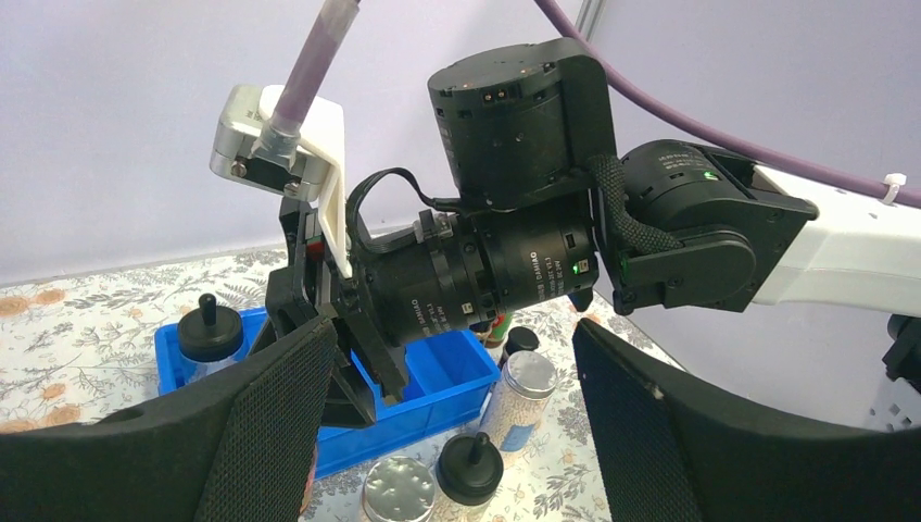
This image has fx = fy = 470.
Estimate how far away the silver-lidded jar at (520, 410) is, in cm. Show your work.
Physical size ~ 5.6 cm
Edge pixels: (492, 397), (539, 419)
Size in pixels = sqrt((539 - 492)**2 + (419 - 397)**2) = 52 px
Depth = focal length * physical size / size in pixels = 470 * 5.6 / 52 = 50.6 cm
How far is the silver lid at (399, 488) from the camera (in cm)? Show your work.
Physical size ~ 5.4 cm
Edge pixels: (364, 488), (433, 488)
Size in pixels = 433 - 364 = 69 px
Depth = focal length * physical size / size in pixels = 470 * 5.4 / 69 = 36.8 cm
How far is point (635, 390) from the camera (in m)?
0.10
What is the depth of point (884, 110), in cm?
59.4
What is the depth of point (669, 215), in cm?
19.7
